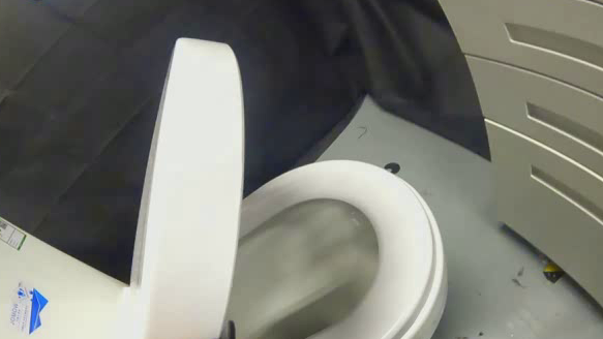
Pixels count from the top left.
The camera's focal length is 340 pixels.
Which object, the point at x=255, y=75 or the tank @ x=9, y=320, has more distance to the camera?
(A) the tank @ x=9, y=320 (B) the point at x=255, y=75
B
More than 18 inches between the camera and the point at x=214, y=29?
(A) No (B) Yes
B
Say the depth of the point at x=89, y=165.
(A) 16 inches (B) 37 inches (C) 25 inches
B
Please determine how far apart the tank @ x=9, y=320 and the point at x=452, y=19 are.
(A) 7 inches (B) 17 inches (C) 11 inches (D) 27 inches
D
How far into the scene is the point at x=309, y=72, counting from the camera?
(A) 49 inches (B) 32 inches
A
What's the distance between the point at x=257, y=79 and the point at x=309, y=72?
(A) 17 inches (B) 9 inches (C) 36 inches (D) 73 inches
B
Depth of the point at x=257, y=79 from the viewer?
(A) 45 inches (B) 79 inches
A
what is distance of the point at x=314, y=153 to the camera
(A) 50 inches (B) 13 inches (C) 25 inches (D) 6 inches
A
